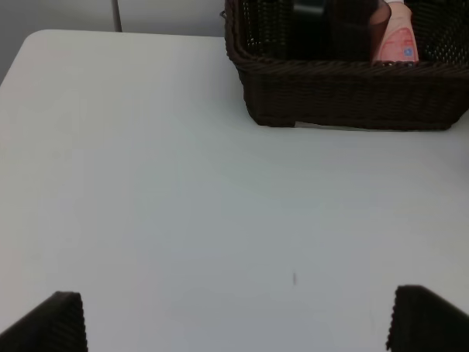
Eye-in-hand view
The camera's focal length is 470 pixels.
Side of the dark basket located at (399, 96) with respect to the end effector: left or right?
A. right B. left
A.
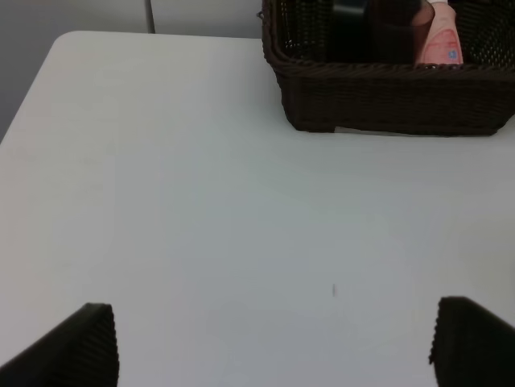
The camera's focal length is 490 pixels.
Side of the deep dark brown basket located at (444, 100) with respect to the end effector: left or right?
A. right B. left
A.
